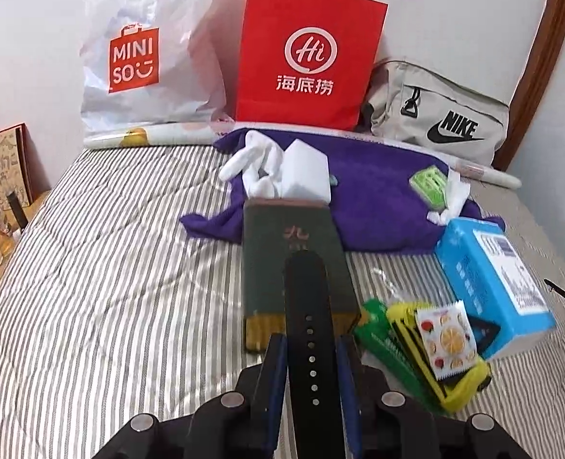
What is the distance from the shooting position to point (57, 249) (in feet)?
0.883

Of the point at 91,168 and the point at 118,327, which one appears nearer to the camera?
the point at 118,327

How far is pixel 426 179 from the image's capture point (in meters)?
0.403

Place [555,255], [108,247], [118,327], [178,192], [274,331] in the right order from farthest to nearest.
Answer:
1. [555,255]
2. [178,192]
3. [108,247]
4. [118,327]
5. [274,331]

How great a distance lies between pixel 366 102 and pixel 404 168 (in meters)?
0.165

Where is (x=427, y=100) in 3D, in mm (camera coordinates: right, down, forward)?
(265, -255, 480)

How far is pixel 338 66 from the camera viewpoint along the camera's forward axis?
450 mm

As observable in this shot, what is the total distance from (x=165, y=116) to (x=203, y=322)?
13.32 inches

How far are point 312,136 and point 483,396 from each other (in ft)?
1.348

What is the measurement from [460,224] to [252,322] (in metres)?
0.251

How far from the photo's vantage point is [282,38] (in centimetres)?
41.1

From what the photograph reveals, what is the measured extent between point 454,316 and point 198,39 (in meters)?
0.480

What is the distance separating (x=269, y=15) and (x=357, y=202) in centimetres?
32.9

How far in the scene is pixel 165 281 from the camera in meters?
0.261

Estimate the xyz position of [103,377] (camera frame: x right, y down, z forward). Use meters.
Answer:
(-0.146, 0.110, 0.183)

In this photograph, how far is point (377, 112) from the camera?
52.8cm

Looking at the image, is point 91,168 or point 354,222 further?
point 91,168

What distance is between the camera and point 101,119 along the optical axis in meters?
0.408

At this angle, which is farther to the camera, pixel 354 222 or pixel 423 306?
pixel 354 222

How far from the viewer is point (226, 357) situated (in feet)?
0.699

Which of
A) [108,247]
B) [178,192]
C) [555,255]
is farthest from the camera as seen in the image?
[555,255]

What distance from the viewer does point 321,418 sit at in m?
0.091

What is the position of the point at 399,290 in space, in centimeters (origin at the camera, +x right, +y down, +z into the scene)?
(12.0, 6.1, 28.5)
